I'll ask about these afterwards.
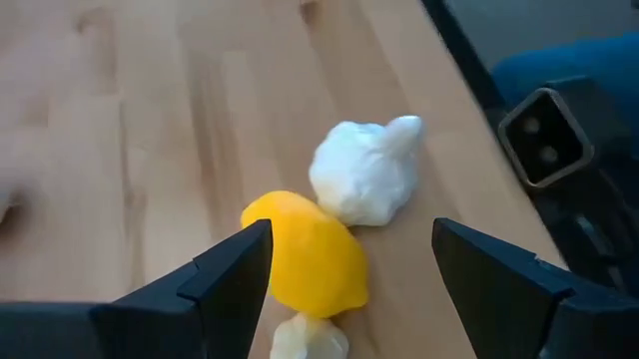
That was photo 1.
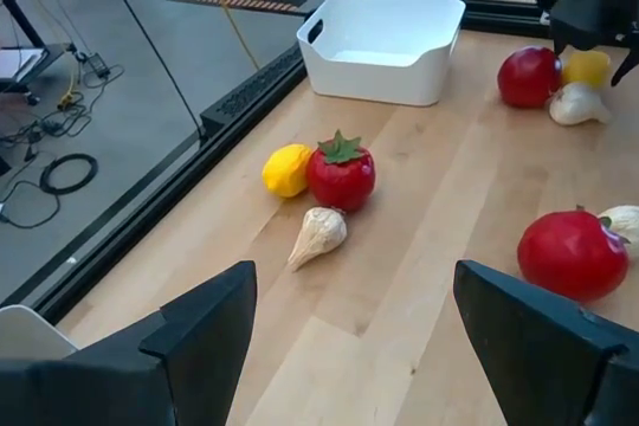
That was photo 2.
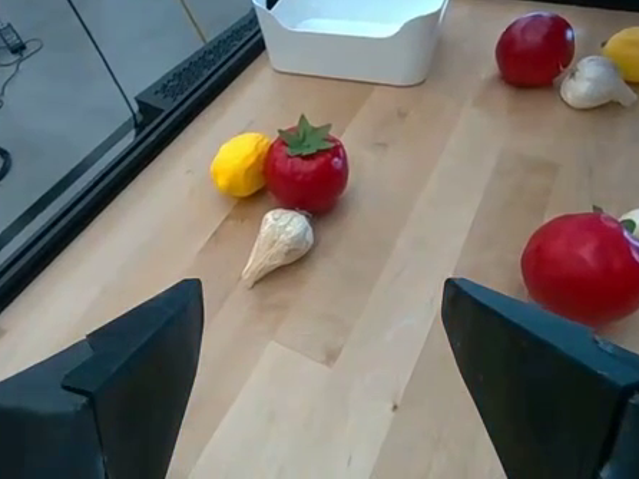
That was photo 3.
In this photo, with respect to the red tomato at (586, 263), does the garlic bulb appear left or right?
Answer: Left
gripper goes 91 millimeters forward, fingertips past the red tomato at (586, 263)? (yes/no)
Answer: No
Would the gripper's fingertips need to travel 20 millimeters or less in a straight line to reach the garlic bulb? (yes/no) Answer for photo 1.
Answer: No
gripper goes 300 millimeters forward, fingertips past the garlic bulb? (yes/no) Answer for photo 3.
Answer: Yes
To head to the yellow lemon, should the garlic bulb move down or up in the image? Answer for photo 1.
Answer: Down
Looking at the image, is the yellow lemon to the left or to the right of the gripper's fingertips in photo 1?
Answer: Left
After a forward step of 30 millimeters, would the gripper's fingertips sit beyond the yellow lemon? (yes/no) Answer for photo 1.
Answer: Yes
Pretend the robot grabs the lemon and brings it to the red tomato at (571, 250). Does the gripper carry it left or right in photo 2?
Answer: Right
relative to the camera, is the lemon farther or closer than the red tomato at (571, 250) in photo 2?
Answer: Farther
